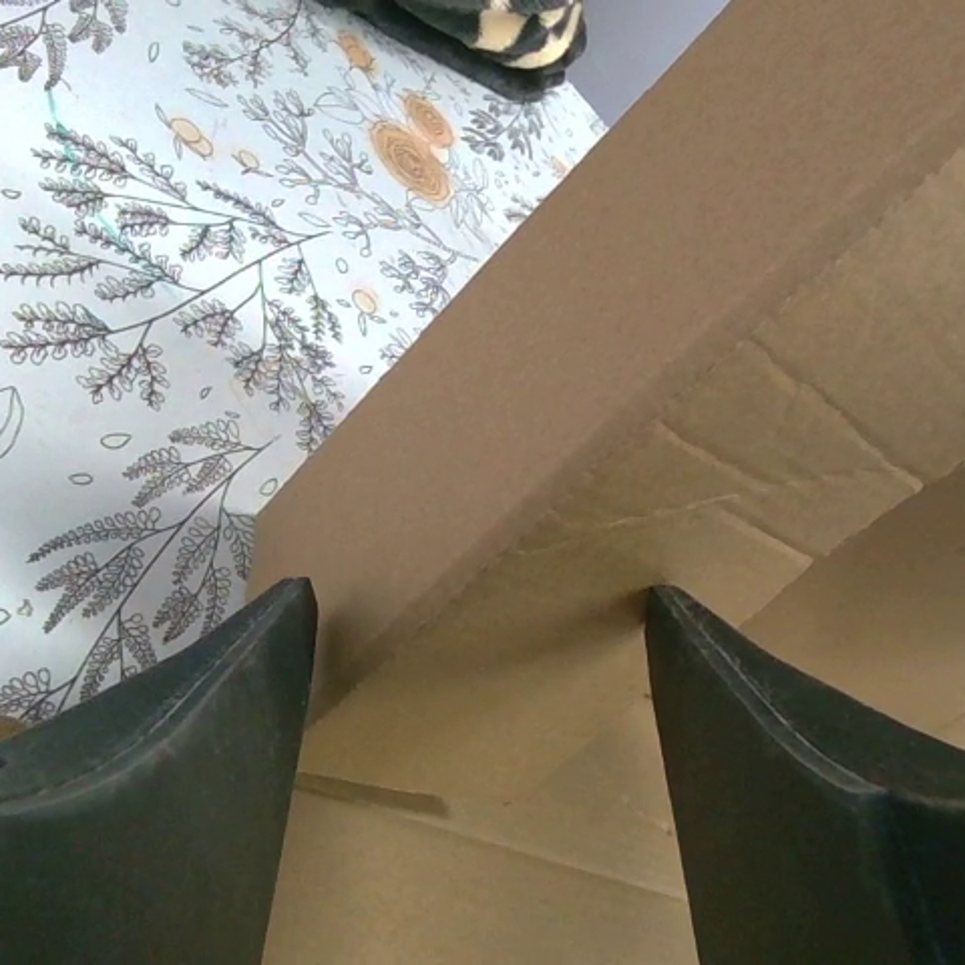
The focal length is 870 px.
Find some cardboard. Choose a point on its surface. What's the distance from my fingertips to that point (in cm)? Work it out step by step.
Where the fingertips would meet: at (484, 601), depth ≈ 14.9 cm
Cardboard: at (921, 200), depth ≈ 10.1 cm
Ahead = object depth - fingertip depth = 10.1 - 14.9 = -4.8 cm
Right of the fingertips ≈ 5.2 cm
Down from the fingertips ≈ -5.3 cm
Total distance = √(ahead² + right² + down²) = √((-4.8)² + 5.2² + (-5.3)²) = 8.8 cm
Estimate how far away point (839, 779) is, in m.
0.070
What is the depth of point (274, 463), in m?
0.212
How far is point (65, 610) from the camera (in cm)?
15.8
